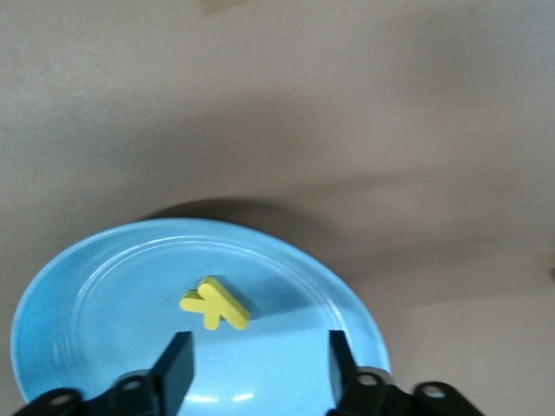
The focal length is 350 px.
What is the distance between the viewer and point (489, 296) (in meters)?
0.18

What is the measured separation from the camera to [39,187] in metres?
0.17

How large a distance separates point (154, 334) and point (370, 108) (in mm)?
162

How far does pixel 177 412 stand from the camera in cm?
13.1

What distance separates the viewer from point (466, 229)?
0.17 metres

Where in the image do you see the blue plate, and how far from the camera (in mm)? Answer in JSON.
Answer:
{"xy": [100, 310], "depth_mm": 186}

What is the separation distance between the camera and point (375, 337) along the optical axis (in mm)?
166

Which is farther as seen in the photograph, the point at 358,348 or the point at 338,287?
the point at 358,348

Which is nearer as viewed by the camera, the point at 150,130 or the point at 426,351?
the point at 150,130

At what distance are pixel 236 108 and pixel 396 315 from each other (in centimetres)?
13.6

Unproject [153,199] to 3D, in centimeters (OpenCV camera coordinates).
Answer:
(-6.0, -0.4, 17.0)

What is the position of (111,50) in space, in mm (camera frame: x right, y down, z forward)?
(-69, -65, 147)

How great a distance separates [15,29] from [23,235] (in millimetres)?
98

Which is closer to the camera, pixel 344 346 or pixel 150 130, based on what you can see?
pixel 344 346

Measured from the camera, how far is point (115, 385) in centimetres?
11.3

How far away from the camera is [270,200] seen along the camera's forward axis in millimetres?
167

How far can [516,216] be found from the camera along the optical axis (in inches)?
6.44

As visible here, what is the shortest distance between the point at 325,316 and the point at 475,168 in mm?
101
